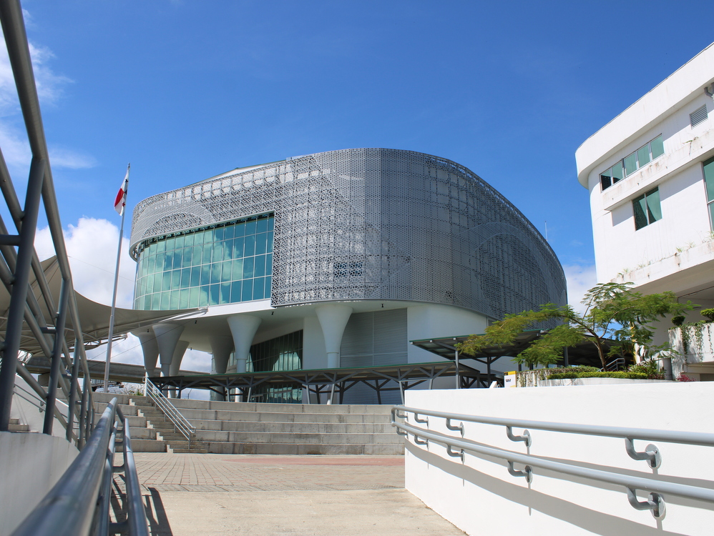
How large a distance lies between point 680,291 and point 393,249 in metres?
21.2

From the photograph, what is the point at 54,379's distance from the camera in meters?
3.78

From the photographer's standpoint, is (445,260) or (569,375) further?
(445,260)

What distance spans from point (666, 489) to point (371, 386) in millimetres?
33602

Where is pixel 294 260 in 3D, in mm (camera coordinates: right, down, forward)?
(-4469, -536, 40281)

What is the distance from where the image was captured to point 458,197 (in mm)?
42875

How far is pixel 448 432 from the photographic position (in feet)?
22.1

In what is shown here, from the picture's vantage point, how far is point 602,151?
2350 cm

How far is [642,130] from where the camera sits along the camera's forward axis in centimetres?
2147

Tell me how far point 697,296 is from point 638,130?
6596mm

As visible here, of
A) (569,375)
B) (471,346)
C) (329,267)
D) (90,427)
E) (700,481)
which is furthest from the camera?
(329,267)

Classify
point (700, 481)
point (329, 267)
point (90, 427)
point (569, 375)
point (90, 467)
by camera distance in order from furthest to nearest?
1. point (329, 267)
2. point (569, 375)
3. point (90, 427)
4. point (700, 481)
5. point (90, 467)

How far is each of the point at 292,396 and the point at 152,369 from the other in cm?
1467

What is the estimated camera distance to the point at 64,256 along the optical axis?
3.39 metres

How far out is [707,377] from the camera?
19.2 meters

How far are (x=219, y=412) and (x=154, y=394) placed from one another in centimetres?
348

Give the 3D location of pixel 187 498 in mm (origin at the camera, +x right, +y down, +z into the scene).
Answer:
(-2237, 3038, 7430)

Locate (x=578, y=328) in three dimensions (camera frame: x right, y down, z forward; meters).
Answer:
(7.28, 1.99, 18.55)

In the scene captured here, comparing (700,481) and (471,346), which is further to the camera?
(471,346)

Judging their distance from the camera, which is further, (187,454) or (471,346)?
(471,346)

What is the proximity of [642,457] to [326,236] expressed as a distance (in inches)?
1445

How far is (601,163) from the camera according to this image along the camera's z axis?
2405cm

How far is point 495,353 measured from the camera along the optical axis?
32.3 metres
